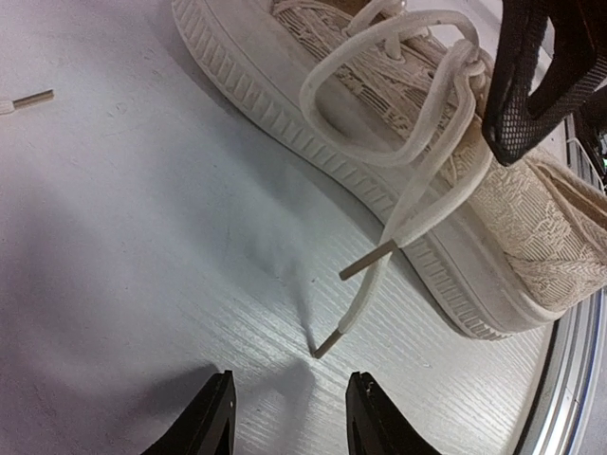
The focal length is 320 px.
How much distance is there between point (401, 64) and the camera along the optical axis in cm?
9.6

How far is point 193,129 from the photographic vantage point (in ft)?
0.392

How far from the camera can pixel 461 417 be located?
12.7 centimetres

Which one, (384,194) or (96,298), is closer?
(96,298)

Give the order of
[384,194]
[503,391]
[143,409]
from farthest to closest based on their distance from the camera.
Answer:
[503,391]
[384,194]
[143,409]

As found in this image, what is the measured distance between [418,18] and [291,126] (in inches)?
2.32

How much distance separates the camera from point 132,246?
0.325 ft

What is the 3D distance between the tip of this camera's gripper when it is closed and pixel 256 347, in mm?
20

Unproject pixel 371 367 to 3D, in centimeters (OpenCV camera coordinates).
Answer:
(3.0, 5.8, 11.8)

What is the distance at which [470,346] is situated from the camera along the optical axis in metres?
0.141

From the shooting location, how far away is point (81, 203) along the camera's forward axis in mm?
96

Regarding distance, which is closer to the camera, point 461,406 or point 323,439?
point 323,439

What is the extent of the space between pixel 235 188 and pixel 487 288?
0.351ft

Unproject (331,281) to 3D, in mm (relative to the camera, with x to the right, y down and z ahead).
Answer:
(14, 23, 123)

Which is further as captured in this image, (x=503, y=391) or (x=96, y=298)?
(x=503, y=391)

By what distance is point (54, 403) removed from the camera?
0.073 metres

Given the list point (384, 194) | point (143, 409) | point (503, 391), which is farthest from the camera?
point (503, 391)

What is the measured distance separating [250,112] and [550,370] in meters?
0.246

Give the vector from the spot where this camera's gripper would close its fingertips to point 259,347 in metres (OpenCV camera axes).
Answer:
(-0.013, -0.008, 0.012)

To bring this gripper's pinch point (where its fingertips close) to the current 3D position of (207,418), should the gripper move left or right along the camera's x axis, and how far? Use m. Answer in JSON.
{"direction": "left", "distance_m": 0.022}

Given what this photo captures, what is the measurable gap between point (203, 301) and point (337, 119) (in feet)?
0.245

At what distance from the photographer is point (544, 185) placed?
0.091 m

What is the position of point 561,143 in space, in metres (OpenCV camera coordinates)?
(0.307, -0.090, 0.276)

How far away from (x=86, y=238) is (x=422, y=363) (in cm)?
14.4

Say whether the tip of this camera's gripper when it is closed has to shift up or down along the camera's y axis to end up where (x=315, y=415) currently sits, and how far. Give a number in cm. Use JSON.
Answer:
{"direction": "down", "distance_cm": 2.0}

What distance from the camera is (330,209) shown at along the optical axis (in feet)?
0.431

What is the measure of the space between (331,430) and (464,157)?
0.108m
